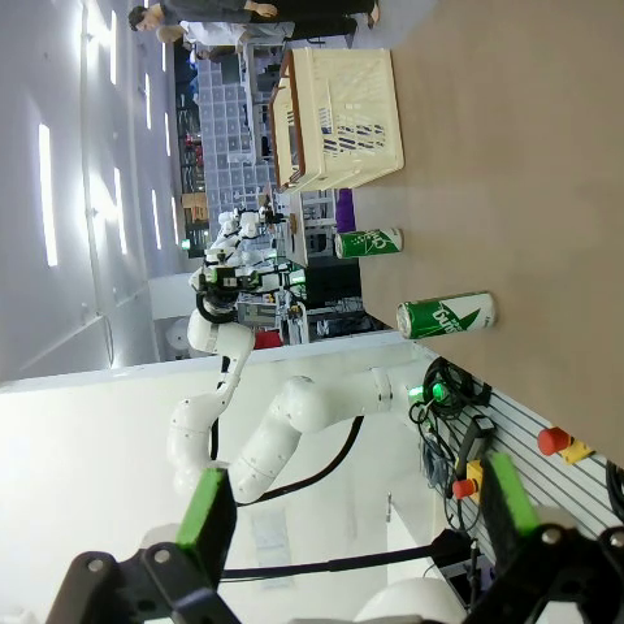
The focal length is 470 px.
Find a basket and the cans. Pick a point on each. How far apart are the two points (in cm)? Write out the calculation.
Basket: at (334, 117), depth ≈ 82.6 cm
Cans: at (367, 242), depth ≈ 93.6 cm
Difference across the image ≈ 23.3 cm
Depth difference = 93.6 − 82.6 = 11.0 cm
Total distance = √(difference across the image² + depth difference²) = √(23.3² + 11.0²) = 25.8 cm
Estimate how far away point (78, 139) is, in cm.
351.6
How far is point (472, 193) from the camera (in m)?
0.65
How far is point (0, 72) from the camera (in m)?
2.21
